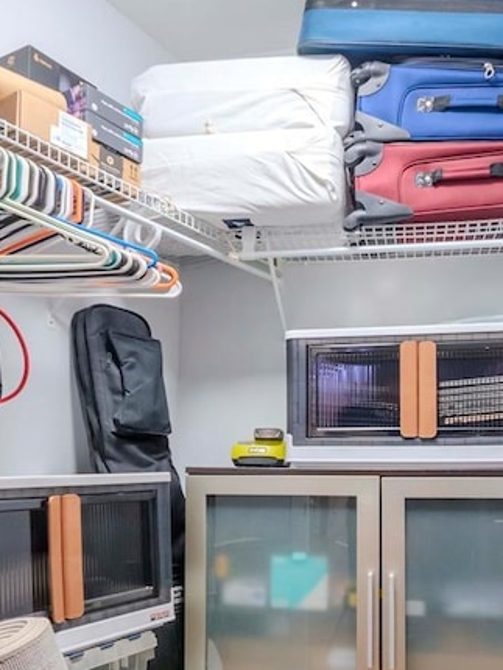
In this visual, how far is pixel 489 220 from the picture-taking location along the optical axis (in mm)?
2186

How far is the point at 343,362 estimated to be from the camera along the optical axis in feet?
7.20

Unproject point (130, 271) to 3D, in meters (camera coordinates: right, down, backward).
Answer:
(-0.24, -0.12, -1.57)

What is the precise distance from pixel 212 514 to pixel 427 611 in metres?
0.68

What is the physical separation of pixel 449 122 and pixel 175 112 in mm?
752

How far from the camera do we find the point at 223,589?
84.8 inches

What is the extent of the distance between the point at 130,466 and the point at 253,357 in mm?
677

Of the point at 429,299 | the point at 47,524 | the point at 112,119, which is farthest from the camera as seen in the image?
the point at 429,299

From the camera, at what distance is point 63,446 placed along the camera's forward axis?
217cm

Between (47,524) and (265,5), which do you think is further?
(265,5)

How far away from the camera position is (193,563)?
214 cm

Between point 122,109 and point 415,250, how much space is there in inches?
35.2

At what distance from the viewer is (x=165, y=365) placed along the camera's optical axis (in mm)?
2706

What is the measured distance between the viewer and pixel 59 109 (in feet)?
5.73

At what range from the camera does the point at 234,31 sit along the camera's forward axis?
2.71 meters

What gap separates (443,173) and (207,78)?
27.2 inches

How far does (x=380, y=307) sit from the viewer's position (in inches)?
102

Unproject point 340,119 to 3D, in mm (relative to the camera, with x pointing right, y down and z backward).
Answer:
(240, -564, -2140)

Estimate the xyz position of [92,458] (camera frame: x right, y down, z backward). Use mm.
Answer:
(-469, 370, -2209)

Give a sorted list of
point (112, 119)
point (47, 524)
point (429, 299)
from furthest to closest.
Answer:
1. point (429, 299)
2. point (112, 119)
3. point (47, 524)

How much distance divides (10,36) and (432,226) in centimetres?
126

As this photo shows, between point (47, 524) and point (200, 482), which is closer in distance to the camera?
point (47, 524)
